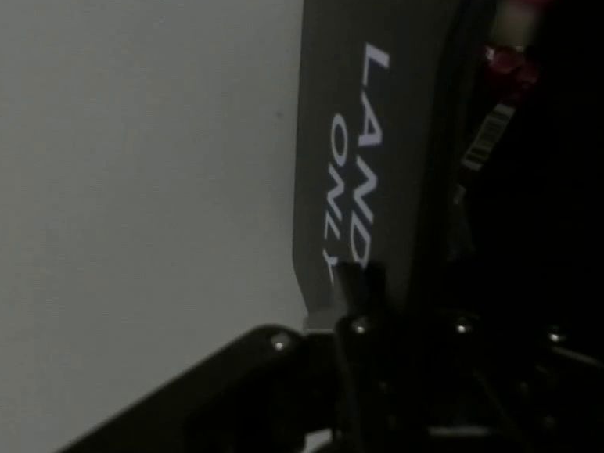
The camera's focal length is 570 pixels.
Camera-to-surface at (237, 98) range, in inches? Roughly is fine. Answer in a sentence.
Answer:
The camera is separated from the surface at (237, 98) by 11 in.
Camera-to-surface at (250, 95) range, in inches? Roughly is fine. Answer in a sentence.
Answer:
The camera is separated from the surface at (250, 95) by 11 in.
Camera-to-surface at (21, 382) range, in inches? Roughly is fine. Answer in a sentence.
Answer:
The camera is separated from the surface at (21, 382) by 12 in.
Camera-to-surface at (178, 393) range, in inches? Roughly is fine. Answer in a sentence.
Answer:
The camera is separated from the surface at (178, 393) by 4 in.
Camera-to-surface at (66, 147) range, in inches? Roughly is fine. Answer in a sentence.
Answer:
The camera is separated from the surface at (66, 147) by 10 in.
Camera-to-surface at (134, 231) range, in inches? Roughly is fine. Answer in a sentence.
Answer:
The camera is separated from the surface at (134, 231) by 11 in.
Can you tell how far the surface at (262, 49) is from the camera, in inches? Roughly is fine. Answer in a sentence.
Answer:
From the lens, the surface at (262, 49) is about 10 in away.
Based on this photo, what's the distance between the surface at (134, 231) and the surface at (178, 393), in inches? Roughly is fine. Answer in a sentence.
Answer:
A string stretched from the surface at (134, 231) to the surface at (178, 393) would measure 8 in.
